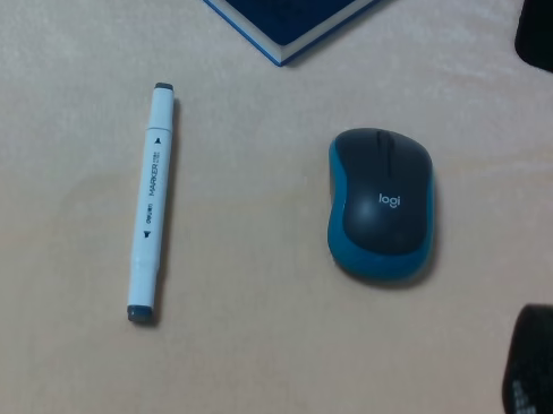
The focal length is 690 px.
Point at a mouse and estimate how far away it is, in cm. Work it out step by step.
Location: (380, 233)
Endpoints: (332, 203), (434, 205)
Size in pixels = √((434 - 332)² + (205 - 203)²) = 102 px
Physical size ≈ 5.3 cm
Distance = focal length · physical size / size in pixels = 690 · 5.3 / 102 = 35.9 cm
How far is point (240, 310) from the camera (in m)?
0.36
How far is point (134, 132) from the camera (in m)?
0.41
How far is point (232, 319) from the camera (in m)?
0.36
